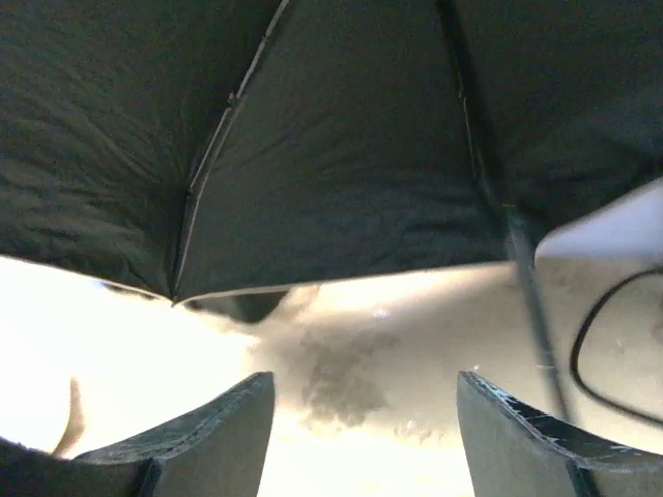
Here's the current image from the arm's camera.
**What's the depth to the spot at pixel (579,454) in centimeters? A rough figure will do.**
I'd estimate 7 cm.

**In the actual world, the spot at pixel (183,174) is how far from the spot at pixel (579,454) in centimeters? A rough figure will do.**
Straight line: 42 cm.

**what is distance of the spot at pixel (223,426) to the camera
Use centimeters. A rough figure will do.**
Roughly 9 cm from the viewpoint.

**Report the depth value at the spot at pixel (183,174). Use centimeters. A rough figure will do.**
Its depth is about 43 cm.

